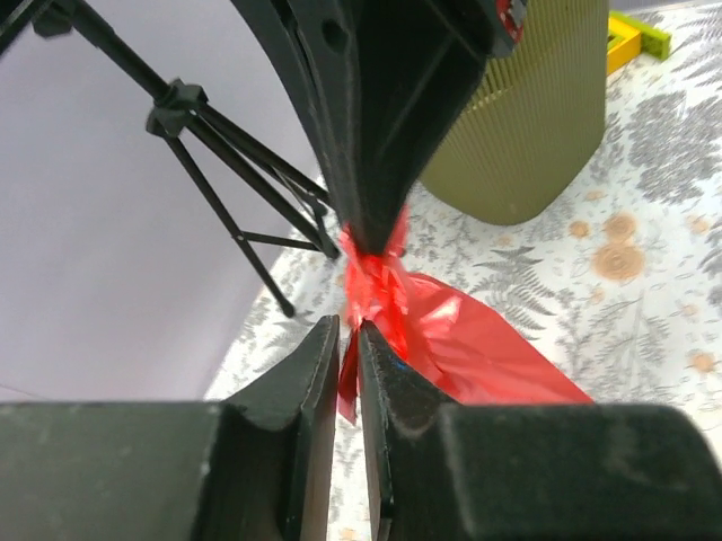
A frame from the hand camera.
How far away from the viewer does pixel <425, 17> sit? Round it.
about 13 centimeters

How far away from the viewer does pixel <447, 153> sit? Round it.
about 44 centimeters

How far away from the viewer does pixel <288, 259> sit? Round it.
about 70 centimeters

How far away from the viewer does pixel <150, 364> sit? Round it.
about 59 centimeters

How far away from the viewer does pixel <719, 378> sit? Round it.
about 37 centimeters

